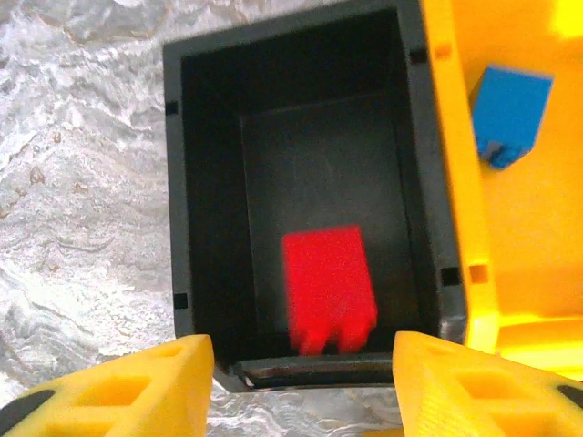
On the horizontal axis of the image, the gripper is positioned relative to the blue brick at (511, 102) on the left.
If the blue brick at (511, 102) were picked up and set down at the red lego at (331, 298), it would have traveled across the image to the left.
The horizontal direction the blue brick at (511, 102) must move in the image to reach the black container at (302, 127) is left.
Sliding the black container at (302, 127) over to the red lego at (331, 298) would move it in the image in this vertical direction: down.
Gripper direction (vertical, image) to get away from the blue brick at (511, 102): down.
